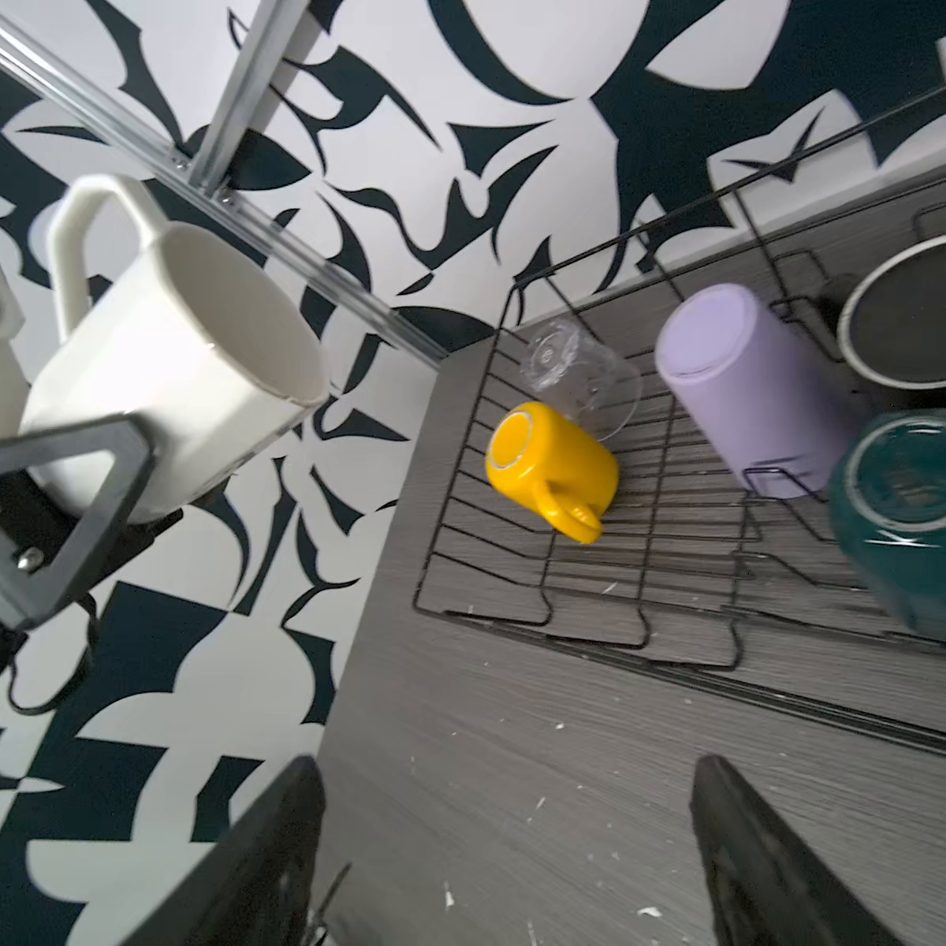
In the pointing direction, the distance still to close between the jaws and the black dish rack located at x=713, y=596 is 25.7 centimeters.
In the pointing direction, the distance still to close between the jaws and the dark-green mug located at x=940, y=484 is 11.8 centimeters.
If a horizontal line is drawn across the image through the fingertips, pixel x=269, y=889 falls below it.
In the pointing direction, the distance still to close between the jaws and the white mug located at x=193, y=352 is 12.6 centimeters.
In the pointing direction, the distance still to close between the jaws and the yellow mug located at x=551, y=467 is 32.0 centimeters.
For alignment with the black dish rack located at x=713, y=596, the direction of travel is right.
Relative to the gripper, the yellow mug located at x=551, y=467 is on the right.
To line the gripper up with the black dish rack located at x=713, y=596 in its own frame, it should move 14.6 centimeters right and 16.4 centimeters down.
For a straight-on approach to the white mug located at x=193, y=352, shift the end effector 11.7 centimeters left and 4.0 centimeters up.
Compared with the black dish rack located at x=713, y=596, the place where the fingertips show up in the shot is lower.
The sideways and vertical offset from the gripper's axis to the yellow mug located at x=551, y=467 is 2.6 centimeters right and 9.5 centimeters down.
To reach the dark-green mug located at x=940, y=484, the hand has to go right.
